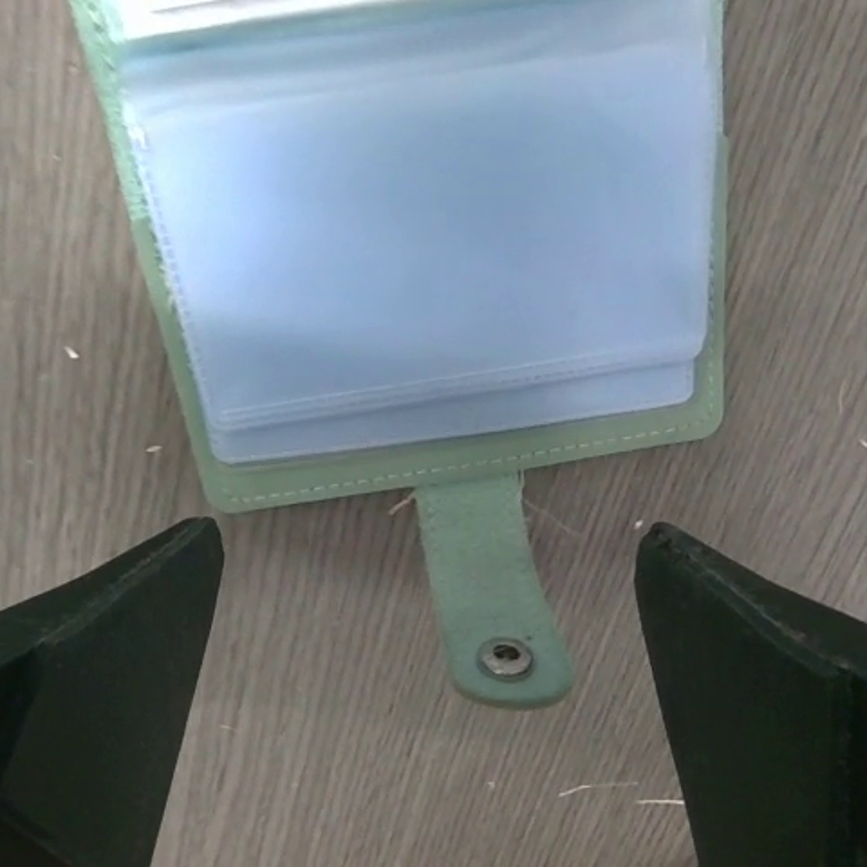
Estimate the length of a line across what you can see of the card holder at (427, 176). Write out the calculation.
Physical size ~ 9.4 cm
Edges: (162, 256), (710, 187)
Size in pixels = sqrt((710 - 162)**2 + (256 - 187)**2) = 552 px
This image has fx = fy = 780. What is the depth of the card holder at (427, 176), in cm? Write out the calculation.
Distance = focal length * physical size / size in pixels = 780 * 9.4 / 552 = 13.3 cm
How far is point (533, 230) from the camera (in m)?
0.135
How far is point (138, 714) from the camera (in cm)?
11.0
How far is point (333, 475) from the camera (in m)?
0.156
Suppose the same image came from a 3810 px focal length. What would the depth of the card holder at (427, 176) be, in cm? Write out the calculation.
Distance = focal length * physical size / size in pixels = 3810 * 9.4 / 552 = 64.9 cm
